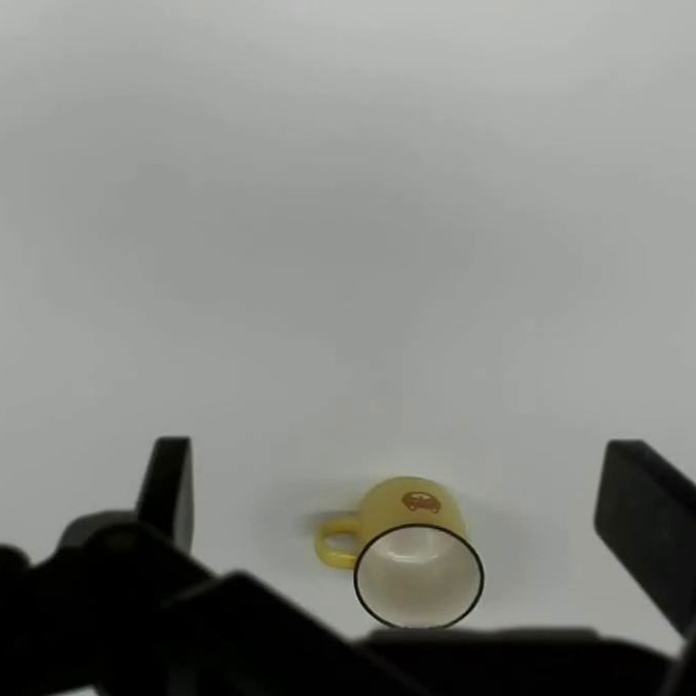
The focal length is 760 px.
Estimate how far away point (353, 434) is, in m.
0.626
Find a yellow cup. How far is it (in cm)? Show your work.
Location: (416, 566)
Edge pixels: (357, 596), (462, 520)
Span in pixels = sqrt((462 - 357)^2 + (596 - 520)^2) = 130 px
Physical span: about 9.9 cm
Depth = focal length * physical span / span in pixels = 760 * 9.9 / 130 = 57.9 cm
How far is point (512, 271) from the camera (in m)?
0.565
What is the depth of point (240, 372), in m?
0.616
